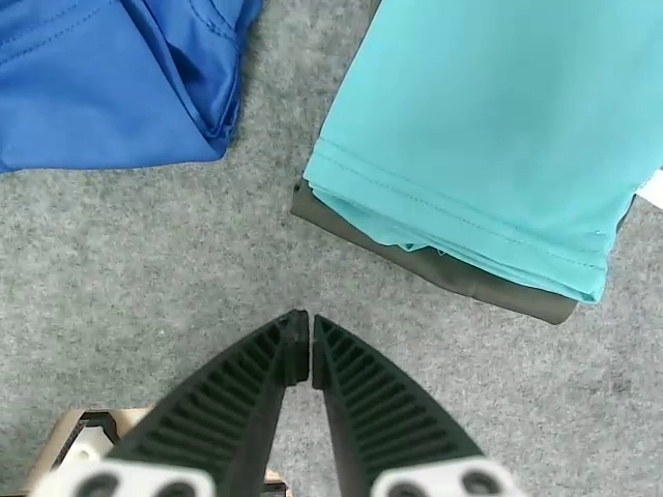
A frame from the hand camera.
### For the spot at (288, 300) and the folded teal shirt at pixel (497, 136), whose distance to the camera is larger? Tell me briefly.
The spot at (288, 300) lies farther out.

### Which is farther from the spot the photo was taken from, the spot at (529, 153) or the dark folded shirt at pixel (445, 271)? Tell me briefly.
The dark folded shirt at pixel (445, 271), by depth.

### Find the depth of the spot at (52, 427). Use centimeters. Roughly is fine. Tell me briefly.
26 centimeters or so.

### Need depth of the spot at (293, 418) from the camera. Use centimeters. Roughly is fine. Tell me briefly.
About 28 centimeters from the camera.

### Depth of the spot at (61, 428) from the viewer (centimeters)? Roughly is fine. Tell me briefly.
It's about 26 centimeters away.

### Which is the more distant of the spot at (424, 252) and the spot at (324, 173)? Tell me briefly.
I'd go with the spot at (424, 252).

